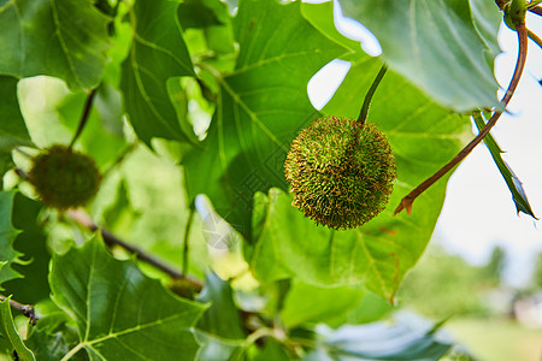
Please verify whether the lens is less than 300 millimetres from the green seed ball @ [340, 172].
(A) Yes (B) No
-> (A) Yes
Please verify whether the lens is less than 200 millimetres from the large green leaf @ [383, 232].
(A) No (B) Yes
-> (A) No
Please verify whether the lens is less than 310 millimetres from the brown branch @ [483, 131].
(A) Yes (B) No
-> (A) Yes
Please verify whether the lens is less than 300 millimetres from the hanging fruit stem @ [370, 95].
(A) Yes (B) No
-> (A) Yes
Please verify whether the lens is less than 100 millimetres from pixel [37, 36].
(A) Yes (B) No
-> (B) No
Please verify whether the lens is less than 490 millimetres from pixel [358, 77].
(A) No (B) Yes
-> (B) Yes
